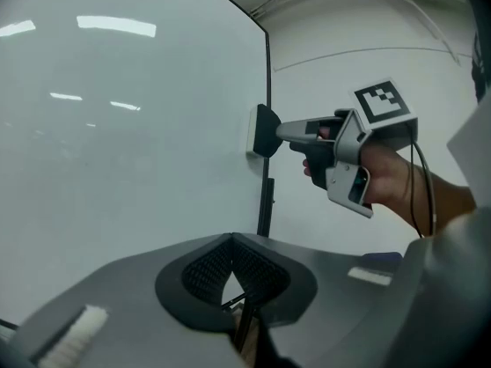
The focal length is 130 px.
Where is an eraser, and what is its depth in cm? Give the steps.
Position in the image: (264, 131)
Opposite edges: (263, 157), (267, 106)
Size in pixels = √((267 − 263)² + (157 − 106)²) = 51 px
True size ≈ 11.4 cm
Distance = focal length × true size ÷ size in pixels = 130 × 11.4 ÷ 51 = 29.1 cm
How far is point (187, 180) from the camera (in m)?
0.197
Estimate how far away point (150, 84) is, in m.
0.153
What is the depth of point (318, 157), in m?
0.185
